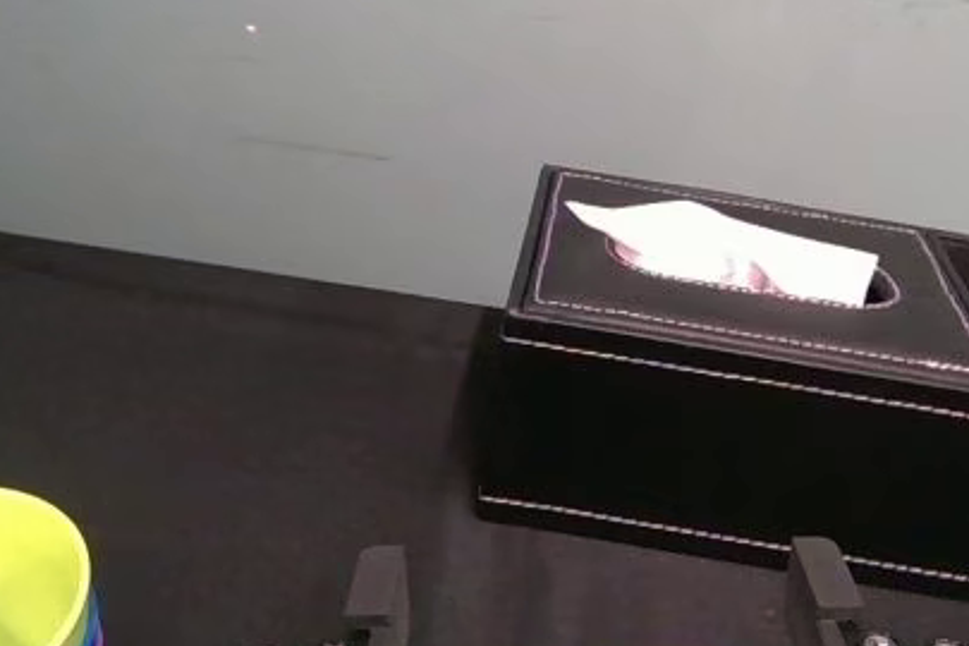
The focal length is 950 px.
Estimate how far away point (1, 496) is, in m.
0.207
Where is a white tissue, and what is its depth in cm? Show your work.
Location: (723, 250)
Edge pixels: (582, 223), (874, 272)
Apparent span = sqrt((874 - 582)**2 + (272 - 223)**2) = 296 px
True span ~ 11.1 cm
Depth = focal length * true span / apparent span = 950 * 11.1 / 296 = 35.6 cm
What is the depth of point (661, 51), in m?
0.675
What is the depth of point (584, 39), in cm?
67.6
